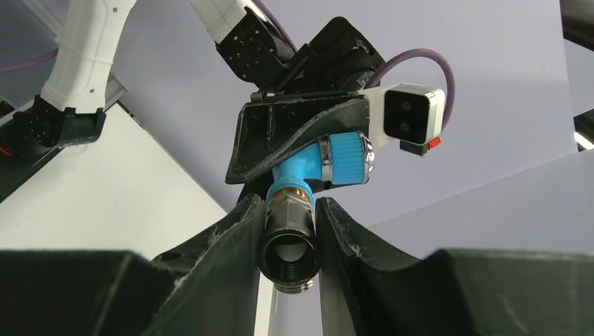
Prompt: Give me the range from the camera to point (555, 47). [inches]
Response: 25.5 in

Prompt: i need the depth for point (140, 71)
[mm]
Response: 702 mm

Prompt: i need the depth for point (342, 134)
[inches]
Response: 8.8 in

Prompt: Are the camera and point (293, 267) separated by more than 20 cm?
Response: No

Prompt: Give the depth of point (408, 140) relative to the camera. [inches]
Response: 10.0 in

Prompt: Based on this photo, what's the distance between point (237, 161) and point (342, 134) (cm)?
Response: 7.9 cm

